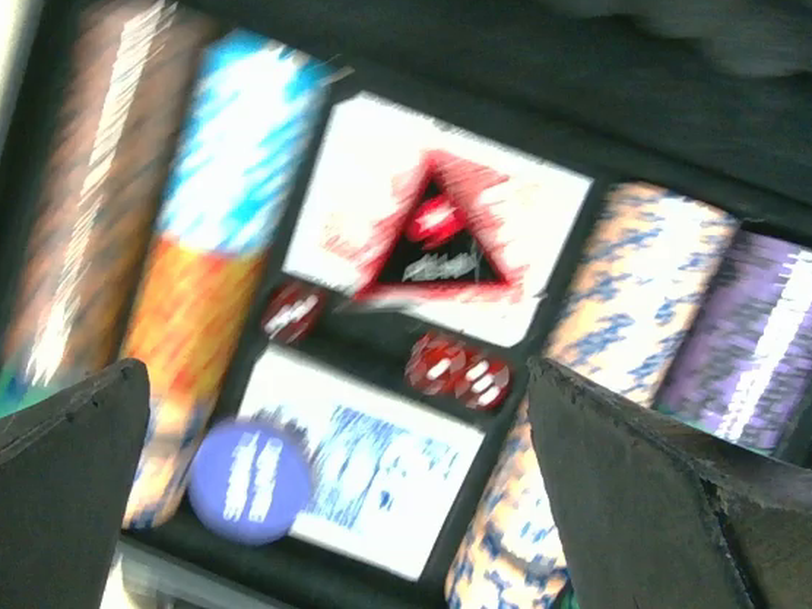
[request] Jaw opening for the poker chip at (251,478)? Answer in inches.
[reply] 1.9 inches, roughly.
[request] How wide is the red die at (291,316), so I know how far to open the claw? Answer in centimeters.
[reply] Just about 1.9 centimeters.
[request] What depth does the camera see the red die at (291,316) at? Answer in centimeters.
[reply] Close to 24.6 centimeters.
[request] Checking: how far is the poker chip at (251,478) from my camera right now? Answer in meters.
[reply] Approximately 0.245 meters.
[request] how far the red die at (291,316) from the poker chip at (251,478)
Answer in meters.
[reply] It comes to 0.065 meters.
